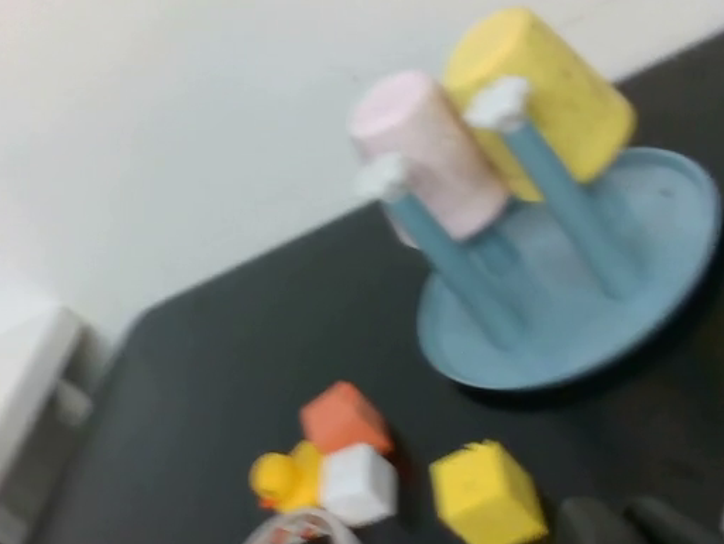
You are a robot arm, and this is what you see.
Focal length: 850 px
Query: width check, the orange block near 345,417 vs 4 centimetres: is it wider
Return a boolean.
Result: True
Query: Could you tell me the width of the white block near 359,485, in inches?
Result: Approx. 1.7 inches.
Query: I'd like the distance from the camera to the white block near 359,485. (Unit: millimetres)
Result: Approx. 465 millimetres.
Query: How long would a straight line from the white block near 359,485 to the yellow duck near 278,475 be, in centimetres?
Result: Approx. 7.4 centimetres.
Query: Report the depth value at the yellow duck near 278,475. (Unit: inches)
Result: Approx. 20.7 inches.
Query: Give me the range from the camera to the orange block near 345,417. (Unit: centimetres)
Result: Approx. 50.6 centimetres.
